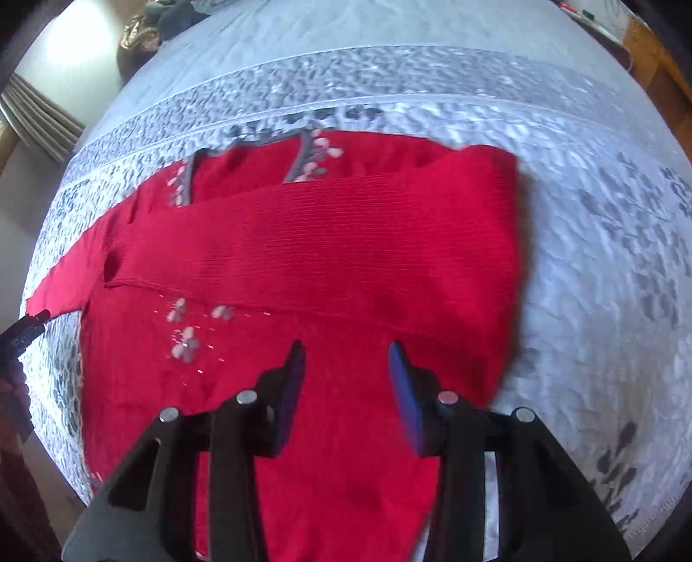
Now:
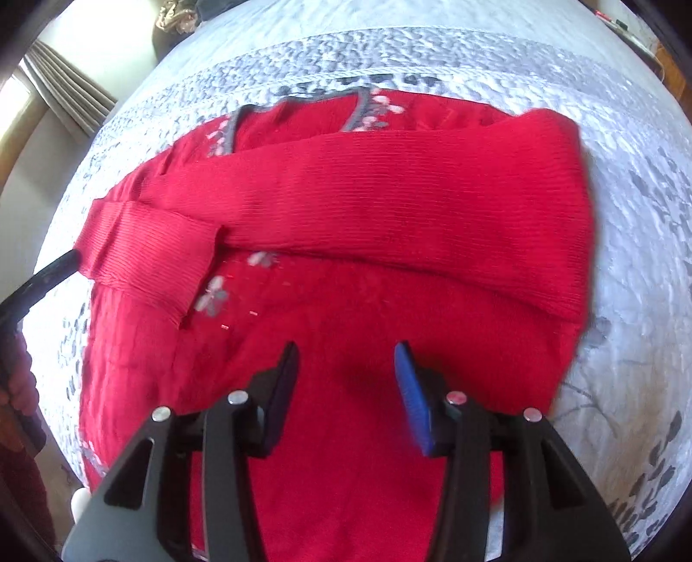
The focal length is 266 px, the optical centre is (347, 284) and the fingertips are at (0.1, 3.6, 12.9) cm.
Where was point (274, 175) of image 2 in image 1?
[227, 229]
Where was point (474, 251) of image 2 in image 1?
[402, 299]
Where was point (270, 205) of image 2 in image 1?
[225, 259]
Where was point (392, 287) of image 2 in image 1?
[331, 337]
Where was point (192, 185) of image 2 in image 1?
[157, 236]
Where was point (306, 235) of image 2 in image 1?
[258, 289]
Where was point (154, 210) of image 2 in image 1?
[125, 260]
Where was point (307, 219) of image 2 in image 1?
[258, 273]
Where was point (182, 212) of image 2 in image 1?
[150, 265]
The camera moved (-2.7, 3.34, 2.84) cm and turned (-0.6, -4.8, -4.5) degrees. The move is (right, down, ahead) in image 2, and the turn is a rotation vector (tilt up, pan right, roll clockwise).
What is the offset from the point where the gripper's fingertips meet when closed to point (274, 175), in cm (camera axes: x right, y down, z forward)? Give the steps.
In image 1: (227, 229)
Lens distortion: too large to triangulate
Estimated depth ~ 19.8 cm
Right of the camera ~ -5.9 cm
Down from the camera ~ -8.9 cm
From the fingertips = (right, down, depth) - fingertips = (-5.9, -8.9, 19.8) - (0.1, 3.6, 12.9) = (-6.0, -12.5, 6.9) cm
Between the fingers? no
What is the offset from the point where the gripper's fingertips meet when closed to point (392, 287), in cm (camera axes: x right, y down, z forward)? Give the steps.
In image 1: (331, 337)
Lens distortion: small
Without the rotation = (331, 337) rotated by (0.6, 4.8, 4.5) degrees = (349, 333)
Disparity in y = 333 - 287 = 46 px
Pixels from centre = 333 - 284 = 49 px
Depth = (focal length * move down - pixels from centre * move ahead) / disparity = (266 * 3.34 - 49 * 2.84) / 46 = (888.44 - 139.16) / 46 = 749.28 / 46 = 16.3 cm
Right of the camera = (x - centre x) * depth / focal length = (392 - 347) * 16.3 / 266 = 2.8 cm
Down from the camera = (y - centre y) * depth / focal length = (287 - 284) * 16.3 / 266 = 0.2 cm
From the fingertips = (right, down, depth) - fingertips = (2.8, 0.2, 16.3) - (0.1, 3.6, 12.9) = (2.7, -3.4, 3.4) cm
Between the fingers? no
